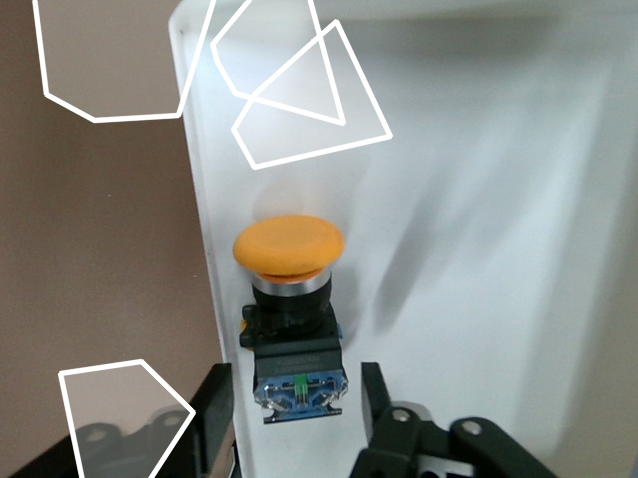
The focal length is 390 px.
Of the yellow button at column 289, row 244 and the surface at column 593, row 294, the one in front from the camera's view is the yellow button at column 289, row 244.
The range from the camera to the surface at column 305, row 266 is two hundred fifteen millimetres.
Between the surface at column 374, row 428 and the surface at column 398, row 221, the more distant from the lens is the surface at column 398, row 221.
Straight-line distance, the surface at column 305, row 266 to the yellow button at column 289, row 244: sixteen millimetres.
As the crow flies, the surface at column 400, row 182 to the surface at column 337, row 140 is forty-eight millimetres.
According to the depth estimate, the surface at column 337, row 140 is two hundred thirty-one millimetres from the camera.
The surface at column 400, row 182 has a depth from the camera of two hundred forty-four millimetres.
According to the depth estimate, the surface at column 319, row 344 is two hundred twenty-seven millimetres from the camera.
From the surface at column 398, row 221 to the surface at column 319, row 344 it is ninety-four millimetres.
